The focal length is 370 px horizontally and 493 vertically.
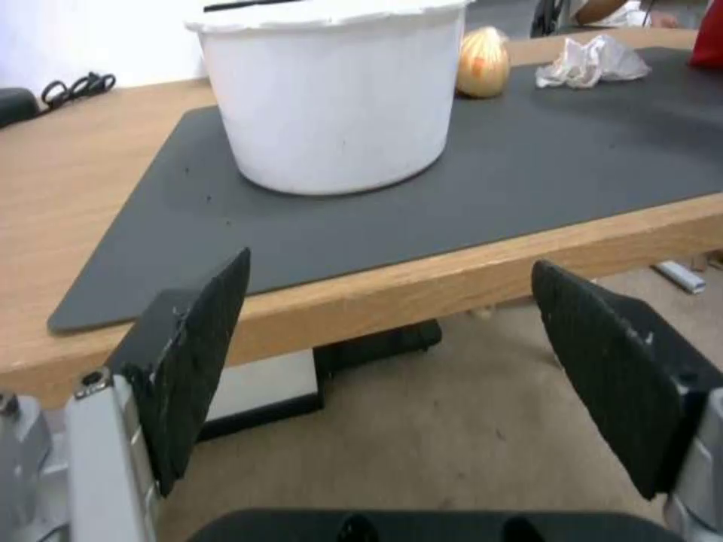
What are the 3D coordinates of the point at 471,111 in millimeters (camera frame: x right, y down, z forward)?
(126, -139, 420)

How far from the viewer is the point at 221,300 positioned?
108mm

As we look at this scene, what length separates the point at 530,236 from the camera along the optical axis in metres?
0.231

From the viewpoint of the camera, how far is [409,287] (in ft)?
0.685

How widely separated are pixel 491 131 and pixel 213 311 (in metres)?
0.338

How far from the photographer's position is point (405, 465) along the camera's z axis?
1.009m

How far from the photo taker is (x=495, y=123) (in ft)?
1.262

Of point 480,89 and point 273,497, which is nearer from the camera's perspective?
point 480,89

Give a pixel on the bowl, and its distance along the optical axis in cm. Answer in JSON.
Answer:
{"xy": [332, 91], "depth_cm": 24.0}

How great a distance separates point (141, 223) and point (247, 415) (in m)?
0.928

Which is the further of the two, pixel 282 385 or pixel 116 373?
pixel 282 385

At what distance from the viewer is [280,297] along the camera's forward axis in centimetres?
20.7

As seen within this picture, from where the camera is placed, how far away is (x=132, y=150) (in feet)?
1.361

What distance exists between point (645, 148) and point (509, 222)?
0.166 metres

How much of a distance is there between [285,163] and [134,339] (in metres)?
0.199

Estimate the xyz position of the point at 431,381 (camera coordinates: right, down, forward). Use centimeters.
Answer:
(22.8, 26.4, 120.1)

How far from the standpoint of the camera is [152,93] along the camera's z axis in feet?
2.120

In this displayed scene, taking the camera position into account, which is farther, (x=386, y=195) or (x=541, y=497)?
(x=541, y=497)
